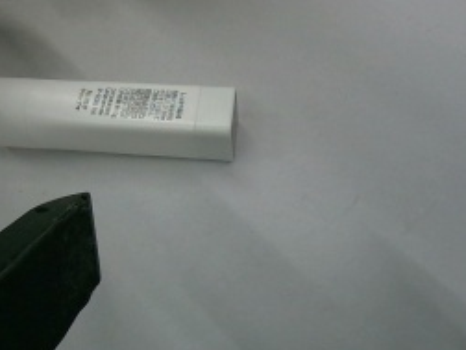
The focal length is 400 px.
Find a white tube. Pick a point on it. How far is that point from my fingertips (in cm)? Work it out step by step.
Where the fingertips would meet: at (286, 201), depth ~ 11.2 cm
White tube: at (34, 113), depth ~ 13.1 cm
Forward = object depth - fingertip depth = 13.1 - 11.2 = 1.9 cm
Right of the fingertips ~ -8.1 cm
Down from the fingertips ~ -2.7 cm
Distance = sqrt(forward**2 + right**2 + down**2) = sqrt(1.9**2 + (-8.1)**2 + (-2.7)**2) = 8.7 cm
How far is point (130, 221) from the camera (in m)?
0.132
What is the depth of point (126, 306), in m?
0.120
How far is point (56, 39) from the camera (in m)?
0.171
